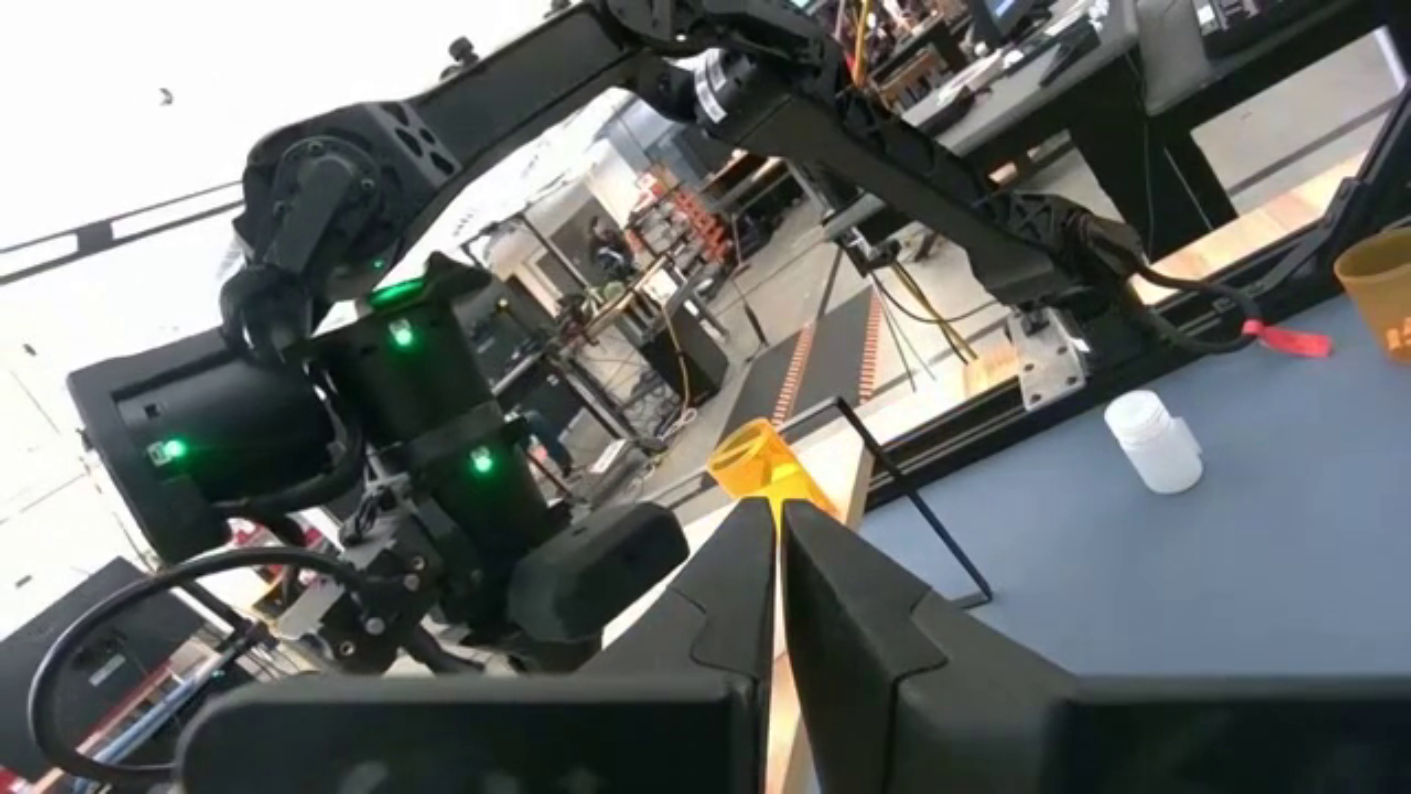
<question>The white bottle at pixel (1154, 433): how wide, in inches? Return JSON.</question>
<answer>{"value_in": 1.5}</answer>
